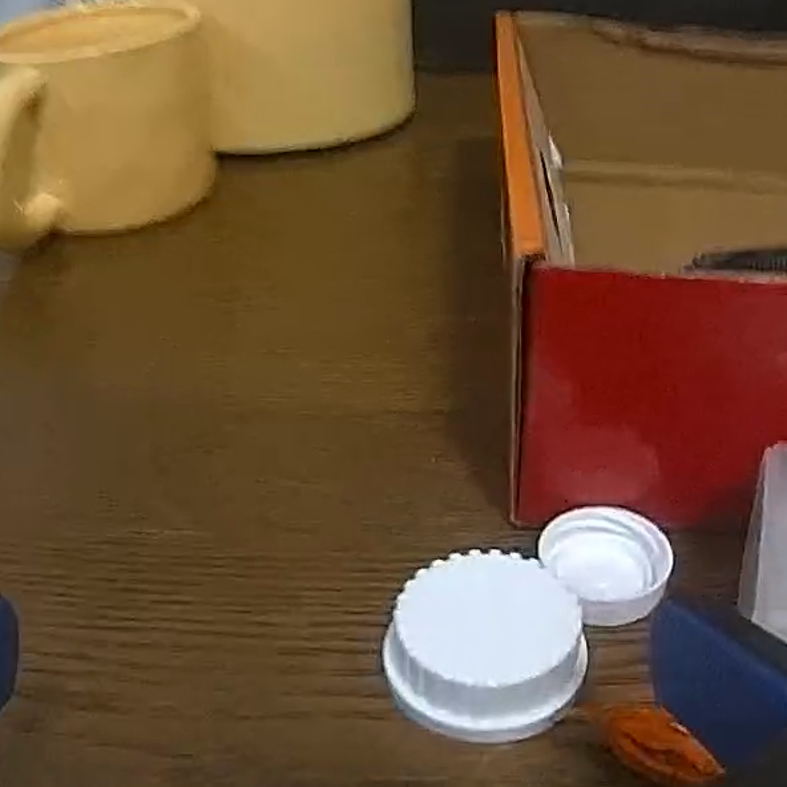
(1) Which sits closer to the camera, the yellow mug or the red cardboard box at [656, 380], in this frame?
Solution: the red cardboard box
(2) Let's figure out how wide the white ribbed jar lid at [485, 638] is. Roughly is fine.
Solution: 0.04 meters
(3) What is the Euclidean distance between the red cardboard box at [656, 380] and the white ribbed jar lid at [485, 638]? Roughly is fine.
Solution: 0.06 meters
(4) distance from camera to the white ribbed jar lid at [485, 638]? Roughly is fine.
Solution: 0.18 meters
